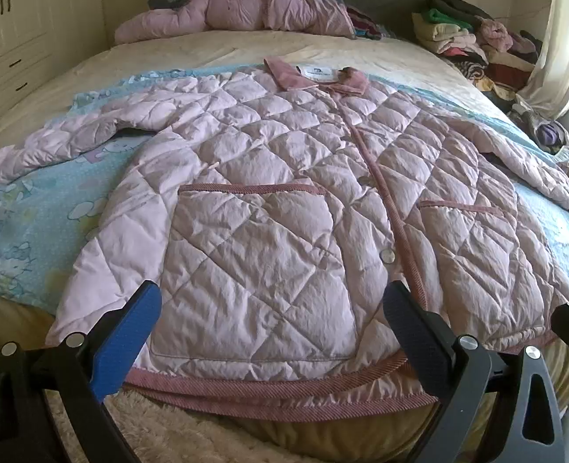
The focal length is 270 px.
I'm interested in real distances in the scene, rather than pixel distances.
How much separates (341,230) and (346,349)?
0.100 metres

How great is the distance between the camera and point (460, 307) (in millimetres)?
185

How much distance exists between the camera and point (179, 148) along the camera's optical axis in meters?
0.291

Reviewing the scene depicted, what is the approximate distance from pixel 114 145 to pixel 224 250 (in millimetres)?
305

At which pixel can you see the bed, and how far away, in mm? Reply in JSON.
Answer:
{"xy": [227, 48], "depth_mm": 808}

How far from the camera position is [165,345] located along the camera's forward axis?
16.2cm

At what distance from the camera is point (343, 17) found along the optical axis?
0.998 metres

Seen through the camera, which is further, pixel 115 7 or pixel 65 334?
pixel 115 7

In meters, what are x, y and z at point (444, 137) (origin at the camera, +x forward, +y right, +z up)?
(0.393, 0.281, 0.157)

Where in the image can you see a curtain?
(566, 39)

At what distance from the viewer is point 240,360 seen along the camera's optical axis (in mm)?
161

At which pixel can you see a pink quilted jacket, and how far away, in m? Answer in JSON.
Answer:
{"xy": [271, 203], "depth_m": 0.238}

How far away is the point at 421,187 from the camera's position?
28.5cm

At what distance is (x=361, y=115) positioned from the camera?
42.6cm

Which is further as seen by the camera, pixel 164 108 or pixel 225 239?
pixel 164 108

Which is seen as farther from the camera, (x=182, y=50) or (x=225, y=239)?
(x=182, y=50)

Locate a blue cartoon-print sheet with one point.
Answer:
(28, 211)

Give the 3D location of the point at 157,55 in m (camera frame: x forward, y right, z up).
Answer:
(0.807, -0.488, 0.678)

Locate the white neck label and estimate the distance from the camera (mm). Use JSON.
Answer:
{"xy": [317, 71], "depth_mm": 530}

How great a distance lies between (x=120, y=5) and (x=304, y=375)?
2.948 m

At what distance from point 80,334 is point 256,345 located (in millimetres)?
121

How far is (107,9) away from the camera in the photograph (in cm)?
150.0
